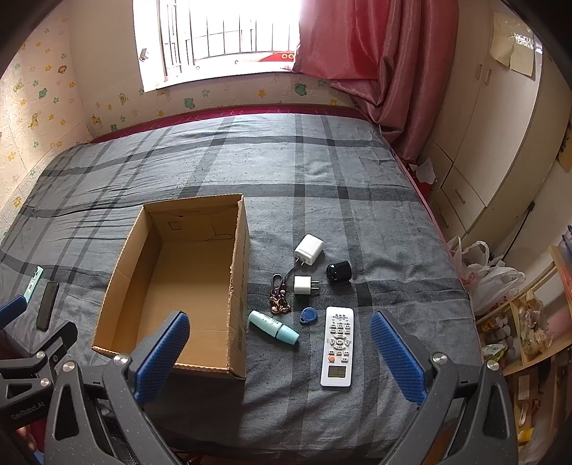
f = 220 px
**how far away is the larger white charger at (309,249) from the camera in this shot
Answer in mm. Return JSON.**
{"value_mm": 429}

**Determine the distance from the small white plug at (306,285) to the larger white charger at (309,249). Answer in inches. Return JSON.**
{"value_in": 3.1}

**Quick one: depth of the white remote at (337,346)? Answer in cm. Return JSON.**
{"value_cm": 31.6}

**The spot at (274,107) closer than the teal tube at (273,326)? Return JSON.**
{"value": false}

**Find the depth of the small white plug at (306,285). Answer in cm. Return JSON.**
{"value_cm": 38.1}

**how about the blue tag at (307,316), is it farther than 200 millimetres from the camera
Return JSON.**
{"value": true}

